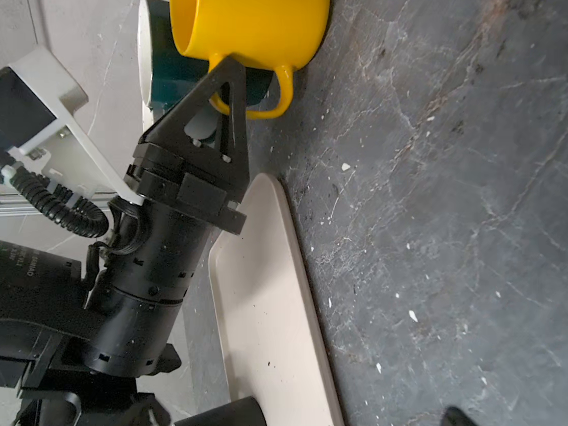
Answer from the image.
how far is pixel (450, 65) from pixel (530, 123) in real life
[mm]
Answer:
50mm.
checking depth order, pixel (145, 229) or pixel (530, 123) nearer the camera?
Answer:
Pixel (530, 123).
From the camera, how far is pixel (471, 382), in mm?
Answer:
166mm.
What is the true 3D distance from pixel (524, 121) to pixel (145, 229), in mm?
Answer:
205mm.
Please compute the straight-line distance between pixel (286, 155) and pixel (21, 249). [mm]
Answer:
209mm.
